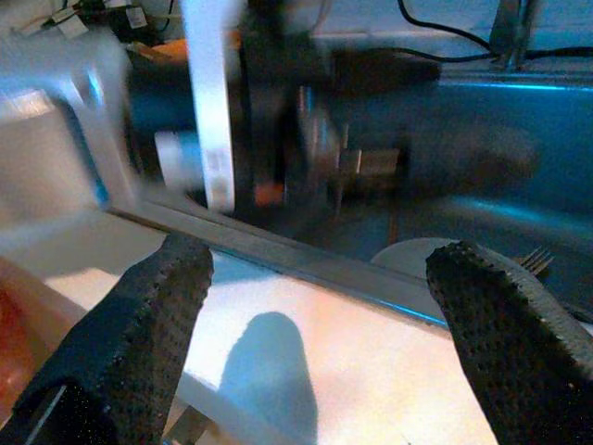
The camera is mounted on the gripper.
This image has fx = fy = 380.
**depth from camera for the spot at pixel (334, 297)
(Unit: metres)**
Approximately 0.180 m.

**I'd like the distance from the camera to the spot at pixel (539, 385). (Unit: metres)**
Approximately 0.063 m.

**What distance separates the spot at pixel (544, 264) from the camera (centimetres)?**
Approximately 41.5 cm.

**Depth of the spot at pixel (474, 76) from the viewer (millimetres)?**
Approximately 438 mm.

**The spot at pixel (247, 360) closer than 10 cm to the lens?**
No.

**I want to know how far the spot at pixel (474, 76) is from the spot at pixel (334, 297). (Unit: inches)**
Approximately 15.1 in.

